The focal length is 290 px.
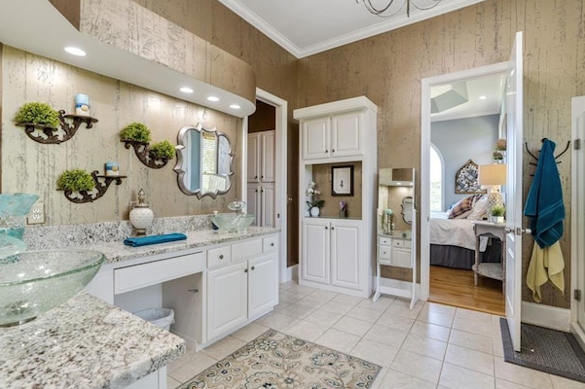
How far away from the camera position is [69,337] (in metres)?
0.74

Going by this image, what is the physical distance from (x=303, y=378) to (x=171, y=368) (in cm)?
92

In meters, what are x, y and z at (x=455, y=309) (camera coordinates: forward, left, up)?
(3.05, -1.72, -1.22)

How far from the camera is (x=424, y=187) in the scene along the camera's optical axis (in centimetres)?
335

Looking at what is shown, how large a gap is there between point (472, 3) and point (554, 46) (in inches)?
36.4

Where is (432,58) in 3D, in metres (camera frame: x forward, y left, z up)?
(3.30, -1.63, 1.58)

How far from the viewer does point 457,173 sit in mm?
6686

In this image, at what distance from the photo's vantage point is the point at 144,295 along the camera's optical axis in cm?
237

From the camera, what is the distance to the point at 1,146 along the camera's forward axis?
1723 millimetres

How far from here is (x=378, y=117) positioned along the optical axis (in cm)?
364

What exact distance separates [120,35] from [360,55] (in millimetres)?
2949

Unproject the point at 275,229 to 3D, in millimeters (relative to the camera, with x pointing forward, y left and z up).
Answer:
(2949, 169, -364)

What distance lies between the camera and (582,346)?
2306 mm

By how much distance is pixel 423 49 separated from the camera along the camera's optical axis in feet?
11.0

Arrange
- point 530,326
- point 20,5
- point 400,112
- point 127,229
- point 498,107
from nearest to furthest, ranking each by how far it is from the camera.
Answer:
point 20,5, point 127,229, point 530,326, point 400,112, point 498,107

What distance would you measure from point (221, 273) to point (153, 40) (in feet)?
5.91

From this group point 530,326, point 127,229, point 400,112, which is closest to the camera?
point 127,229

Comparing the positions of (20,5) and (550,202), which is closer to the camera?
(20,5)

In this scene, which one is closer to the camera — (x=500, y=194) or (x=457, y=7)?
(x=457, y=7)

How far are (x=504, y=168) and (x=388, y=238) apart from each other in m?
2.15

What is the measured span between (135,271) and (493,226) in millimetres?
4053

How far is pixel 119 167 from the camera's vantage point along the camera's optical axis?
2.26m

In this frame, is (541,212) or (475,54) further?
(475,54)
